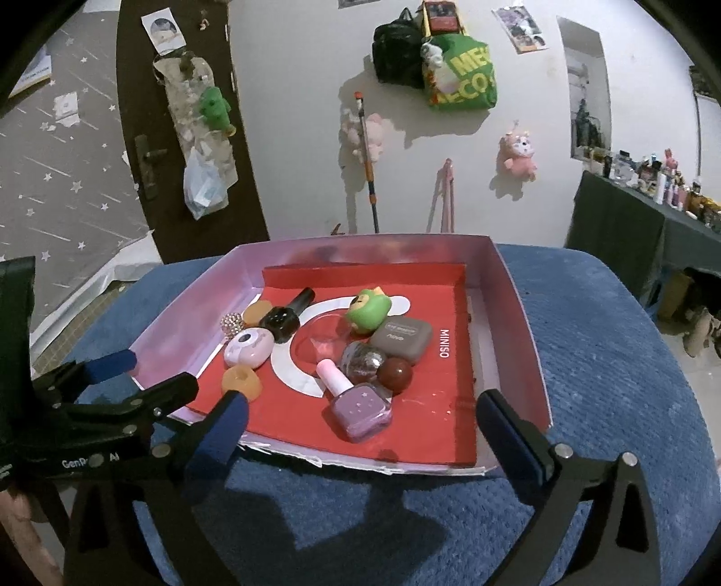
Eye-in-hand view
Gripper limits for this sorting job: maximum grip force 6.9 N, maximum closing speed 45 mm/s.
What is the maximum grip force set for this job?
The maximum grip force is 6.9 N.

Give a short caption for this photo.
Small items in a box between gripper jaws

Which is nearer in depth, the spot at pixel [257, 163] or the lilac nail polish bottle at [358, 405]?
The lilac nail polish bottle at [358, 405].

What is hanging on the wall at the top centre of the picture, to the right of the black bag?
It is a green bag with yellow lettering.

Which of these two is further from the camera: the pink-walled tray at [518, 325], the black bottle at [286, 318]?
The black bottle.

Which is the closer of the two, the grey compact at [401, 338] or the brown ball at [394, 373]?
The brown ball.

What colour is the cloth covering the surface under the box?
The cloth is blue.

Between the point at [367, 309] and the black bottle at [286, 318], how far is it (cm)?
Approximately 8.7 centimeters.

